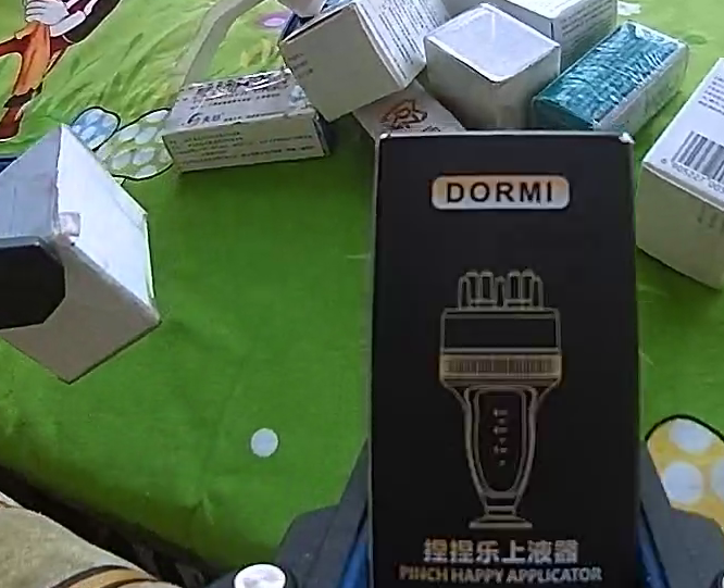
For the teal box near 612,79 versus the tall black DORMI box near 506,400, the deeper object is the teal box.
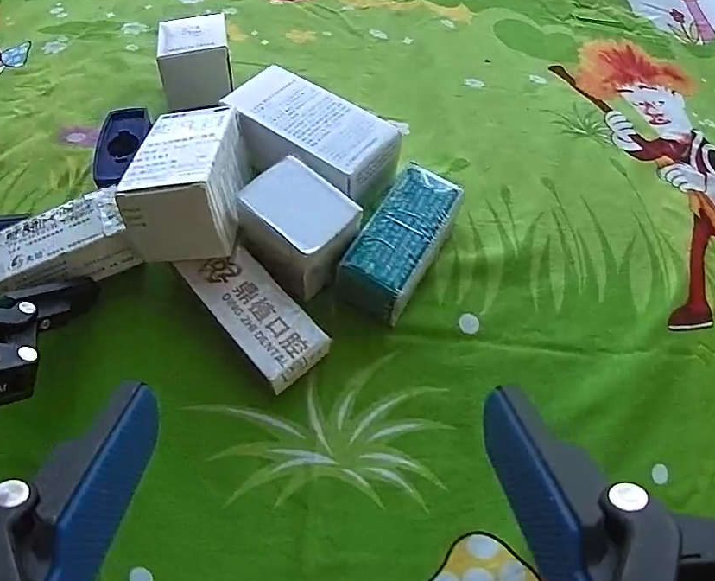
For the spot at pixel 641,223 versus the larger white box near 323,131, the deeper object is the spot at pixel 641,223.
